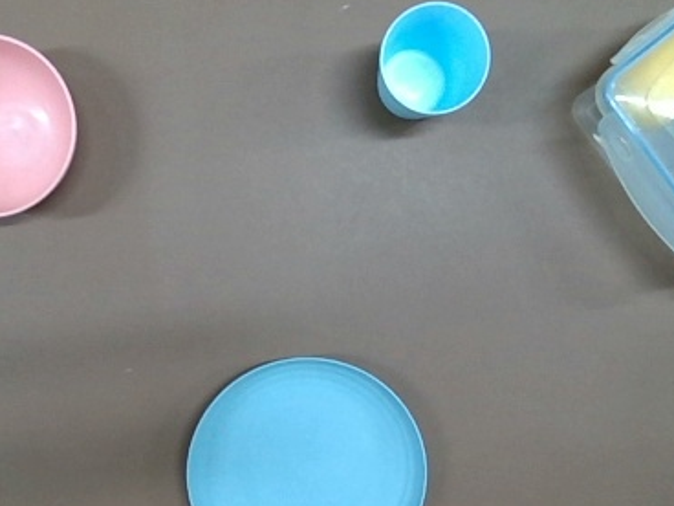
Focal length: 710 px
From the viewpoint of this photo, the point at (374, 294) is 59.7 centimetres away.
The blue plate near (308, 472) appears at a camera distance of 59.2 centimetres.
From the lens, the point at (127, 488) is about 58.2 centimetres away.
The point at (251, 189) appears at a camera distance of 58.6 centimetres.
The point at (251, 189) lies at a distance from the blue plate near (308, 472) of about 24.3 centimetres.
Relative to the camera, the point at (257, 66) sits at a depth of 58.5 centimetres.
